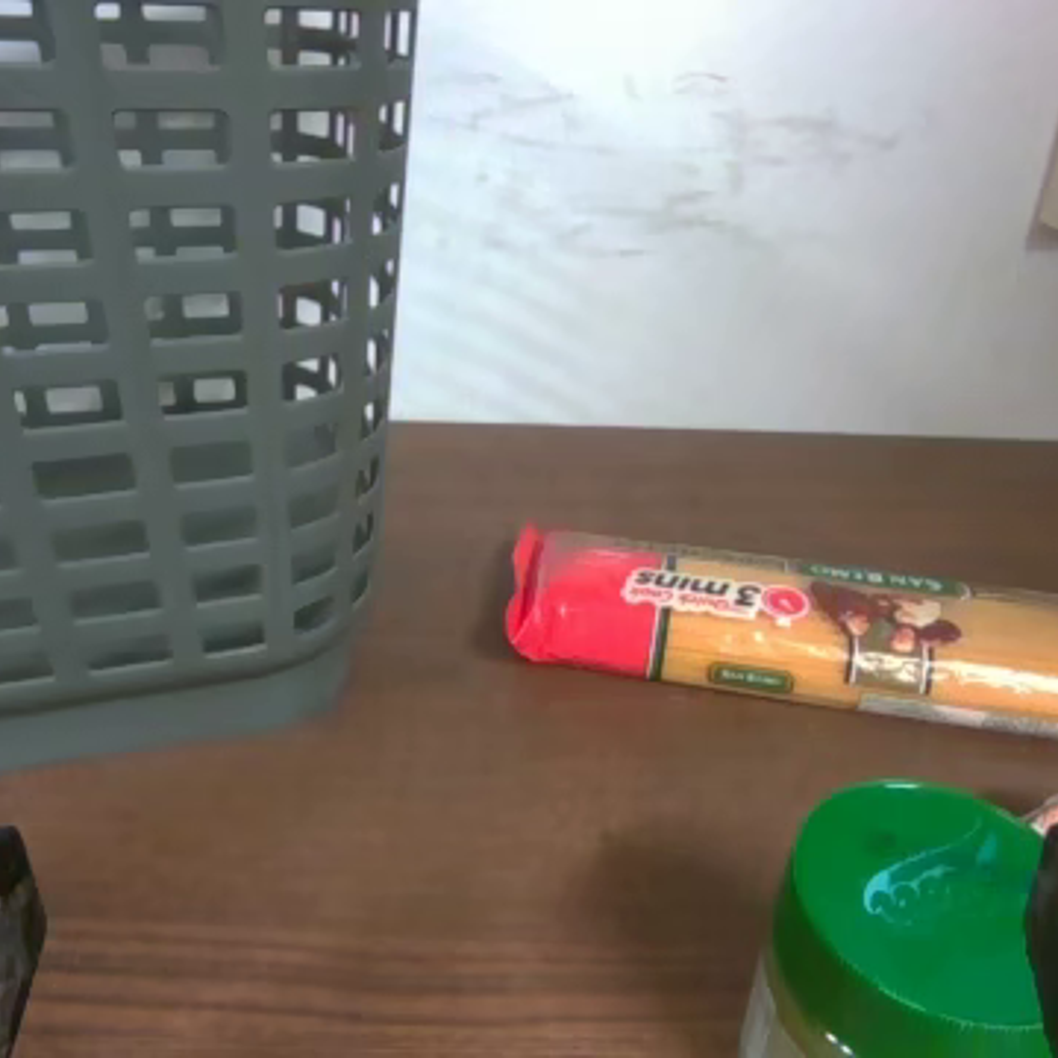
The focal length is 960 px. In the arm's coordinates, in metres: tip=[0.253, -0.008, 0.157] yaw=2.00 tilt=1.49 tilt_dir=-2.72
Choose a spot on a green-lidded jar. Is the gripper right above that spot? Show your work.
Green-lidded jar: at (891, 971)
Going straight down, the gripper lands: below the image
Error right in the image ≈ 0.072 m
Error up in the image ≈ 0.055 m
Image right, in the arm's axes = (cos(yaw), sin(yaw)) = (cos(2.00), sin(2.00)) = (-0.416, 0.909)
Image up, in the arm's axes = (-sin(yaw), cos(yaw)) = (-0.909, -0.416)
Move = error right × image right + error up × image up = 0.072 × (-0.416, 0.909) + 0.055 × (-0.909, -0.416) = (-0.080, 0.043) m
Goal = tip + move = (0.253, -0.008) + (-0.080, 0.043) = (0.173, 0.035) m
Distance to move = √((-0.080)² + 0.043²) = 0.091 m
Lined up (within 0.02 m)? 0.091 ≥ 0.02, so no
